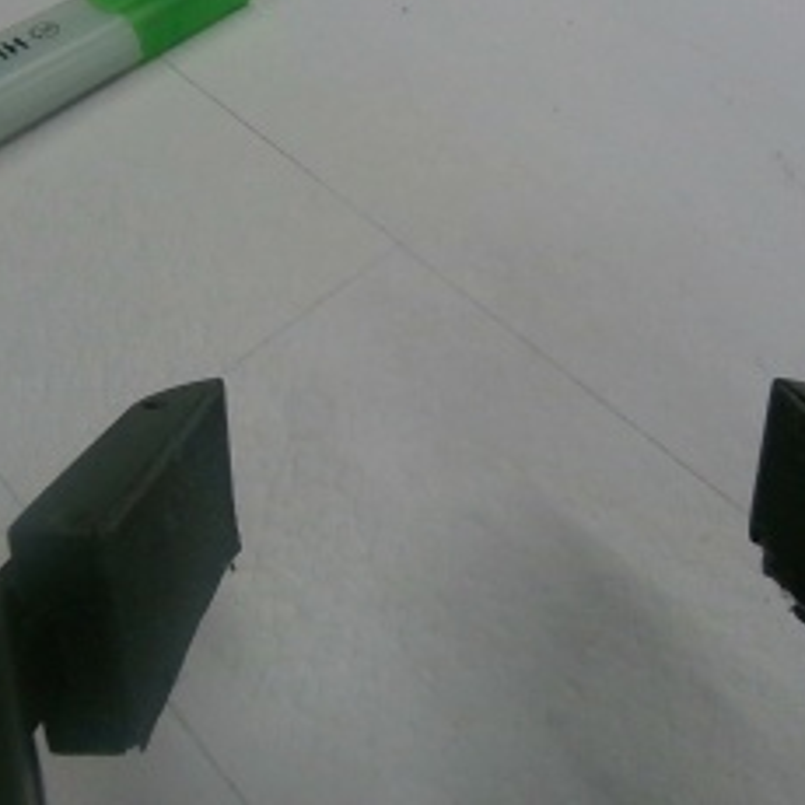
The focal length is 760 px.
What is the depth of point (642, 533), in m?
0.137
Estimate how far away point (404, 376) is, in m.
0.154
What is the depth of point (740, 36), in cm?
21.5
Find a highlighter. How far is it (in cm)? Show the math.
Pixel: (15, 82)
Endpoints: (0, 32), (42, 117)
Apparent span = √((42 - 0)² + (117 - 32)²) = 95 px
Physical span ≈ 2.3 cm
Distance from the camera = focal length × physical span / apparent span = 760 × 2.3 / 95 = 18.4 cm
